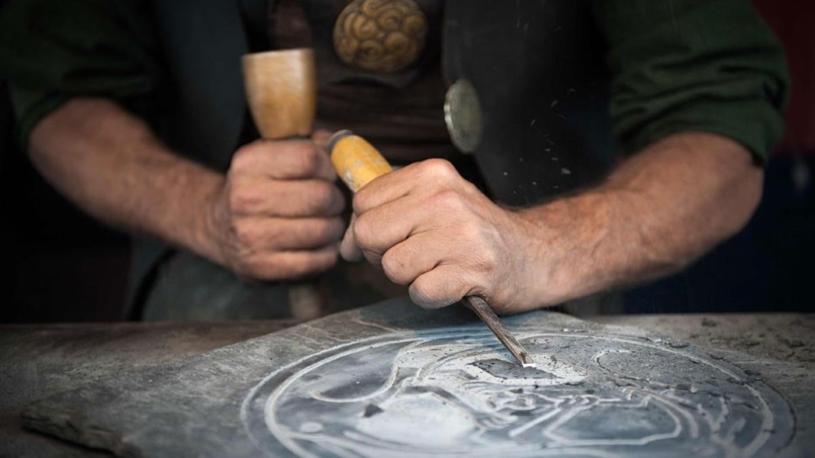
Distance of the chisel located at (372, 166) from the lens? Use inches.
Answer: 31.1
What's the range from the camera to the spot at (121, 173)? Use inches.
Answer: 40.6
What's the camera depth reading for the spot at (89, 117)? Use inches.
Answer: 41.3
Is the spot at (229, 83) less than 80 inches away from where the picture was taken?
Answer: yes
